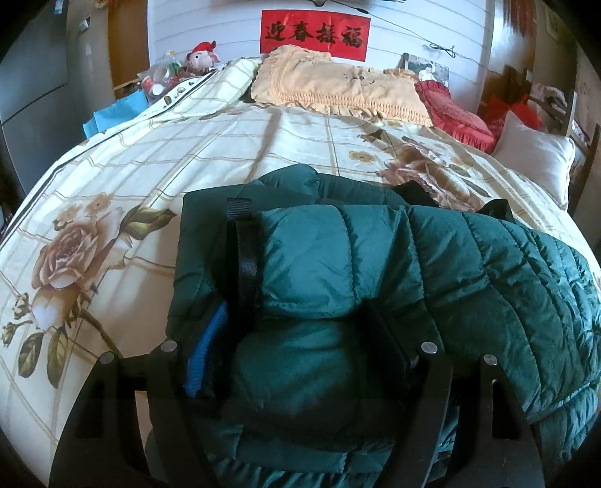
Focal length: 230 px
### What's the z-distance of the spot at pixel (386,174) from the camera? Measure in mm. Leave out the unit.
293

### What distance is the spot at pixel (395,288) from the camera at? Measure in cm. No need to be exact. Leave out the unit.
10

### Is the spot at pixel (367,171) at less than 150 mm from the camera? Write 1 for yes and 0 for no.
0

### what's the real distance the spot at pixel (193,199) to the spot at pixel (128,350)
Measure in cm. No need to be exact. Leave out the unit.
12

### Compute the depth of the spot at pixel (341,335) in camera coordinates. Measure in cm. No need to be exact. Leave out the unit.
9

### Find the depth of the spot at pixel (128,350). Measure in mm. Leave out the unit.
121

